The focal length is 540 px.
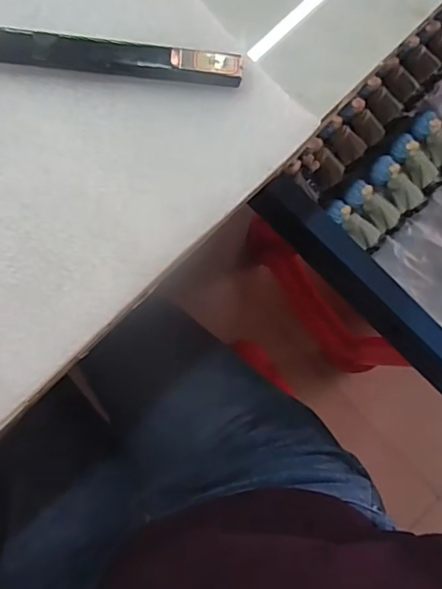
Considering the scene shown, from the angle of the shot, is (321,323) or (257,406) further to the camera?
(321,323)

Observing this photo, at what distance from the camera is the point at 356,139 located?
0.468 meters

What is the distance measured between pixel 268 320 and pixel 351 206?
0.602m

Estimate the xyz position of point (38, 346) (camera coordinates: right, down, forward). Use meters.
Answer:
(-0.084, 0.024, 0.259)

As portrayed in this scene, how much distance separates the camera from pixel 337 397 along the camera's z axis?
1.059 m

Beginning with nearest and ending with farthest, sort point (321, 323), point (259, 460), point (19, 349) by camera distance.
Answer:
point (19, 349) → point (259, 460) → point (321, 323)

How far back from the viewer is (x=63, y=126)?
26.0cm

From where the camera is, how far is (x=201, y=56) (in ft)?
0.850

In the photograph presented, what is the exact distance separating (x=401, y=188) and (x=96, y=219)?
0.318 metres

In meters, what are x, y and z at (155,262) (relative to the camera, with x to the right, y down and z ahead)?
(-0.030, -0.015, 0.259)

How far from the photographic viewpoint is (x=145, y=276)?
25.8 centimetres

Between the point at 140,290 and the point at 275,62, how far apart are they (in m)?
0.136

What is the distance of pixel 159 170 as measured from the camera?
0.264 metres

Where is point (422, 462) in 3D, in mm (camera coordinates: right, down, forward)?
(396, 328, 1027)

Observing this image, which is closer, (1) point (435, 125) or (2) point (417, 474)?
(1) point (435, 125)

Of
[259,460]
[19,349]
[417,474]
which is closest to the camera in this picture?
[19,349]

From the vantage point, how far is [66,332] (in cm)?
25.9

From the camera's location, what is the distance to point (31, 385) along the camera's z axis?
0.850 ft

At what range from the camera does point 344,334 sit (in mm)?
926

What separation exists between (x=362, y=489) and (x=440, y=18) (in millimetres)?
443

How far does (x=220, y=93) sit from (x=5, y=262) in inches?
5.22

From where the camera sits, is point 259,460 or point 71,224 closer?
point 71,224

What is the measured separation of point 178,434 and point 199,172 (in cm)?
28.4
